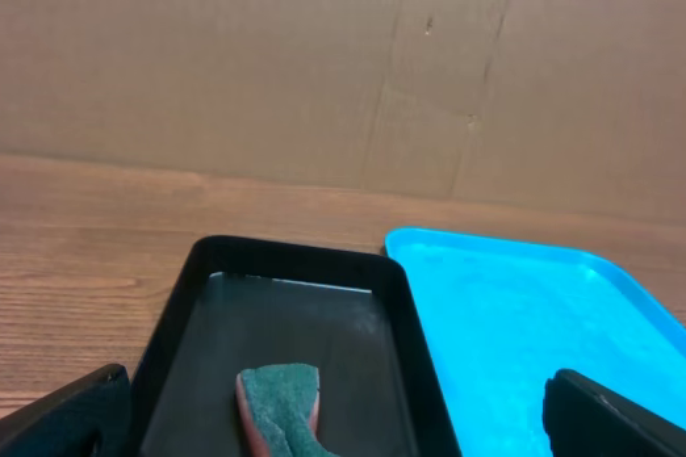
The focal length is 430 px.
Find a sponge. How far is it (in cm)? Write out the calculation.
Position in the image: (277, 389)
Edge pixels: (247, 435), (317, 415)
Size in the image = √((317 - 247)² + (435 - 415)²) = 73 px
Physical size ≈ 4.3 cm
Depth = focal length · physical size / size in the image = 430 · 4.3 / 73 = 25.3 cm
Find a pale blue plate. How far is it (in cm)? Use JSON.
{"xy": [535, 309], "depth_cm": 44.0}
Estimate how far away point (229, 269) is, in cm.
39.4
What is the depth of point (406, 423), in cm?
29.3
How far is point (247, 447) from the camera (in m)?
0.259
